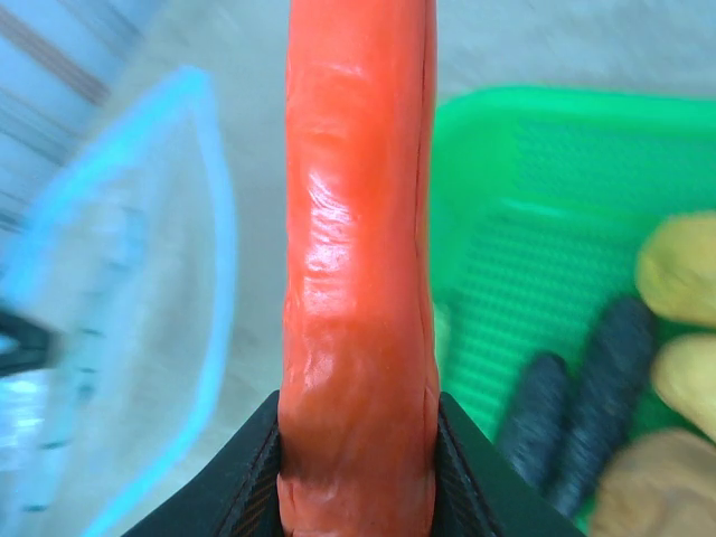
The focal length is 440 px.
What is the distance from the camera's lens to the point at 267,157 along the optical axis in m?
0.469

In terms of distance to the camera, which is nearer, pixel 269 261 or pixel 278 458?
pixel 278 458

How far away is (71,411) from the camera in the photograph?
45.1cm

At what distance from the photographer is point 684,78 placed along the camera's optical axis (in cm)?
34.3

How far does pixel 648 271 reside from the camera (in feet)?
0.880

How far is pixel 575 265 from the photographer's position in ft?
1.050

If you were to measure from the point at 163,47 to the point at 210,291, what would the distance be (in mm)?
392

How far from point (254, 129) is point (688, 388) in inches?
17.54

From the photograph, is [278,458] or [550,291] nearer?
[278,458]

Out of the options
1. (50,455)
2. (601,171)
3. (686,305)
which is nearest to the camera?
(686,305)

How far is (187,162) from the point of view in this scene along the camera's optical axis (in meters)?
0.512

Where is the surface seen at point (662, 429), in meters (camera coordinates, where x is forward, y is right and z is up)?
(0.266, 0.188, -0.100)

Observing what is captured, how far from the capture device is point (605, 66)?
37.0 centimetres

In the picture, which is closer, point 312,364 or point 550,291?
point 312,364

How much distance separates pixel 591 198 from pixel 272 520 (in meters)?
0.320

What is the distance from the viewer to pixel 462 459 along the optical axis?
0.068 meters

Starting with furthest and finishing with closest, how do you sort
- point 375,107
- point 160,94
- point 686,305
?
point 160,94 → point 686,305 → point 375,107

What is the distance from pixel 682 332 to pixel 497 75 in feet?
0.868

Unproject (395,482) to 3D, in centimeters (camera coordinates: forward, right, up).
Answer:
(7.6, 0.7, -3.8)

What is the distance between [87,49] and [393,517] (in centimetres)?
77.3

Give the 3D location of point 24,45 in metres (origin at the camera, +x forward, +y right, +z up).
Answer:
(0.572, -0.433, 0.288)

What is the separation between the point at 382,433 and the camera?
75mm

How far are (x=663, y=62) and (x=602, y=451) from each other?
31.1cm
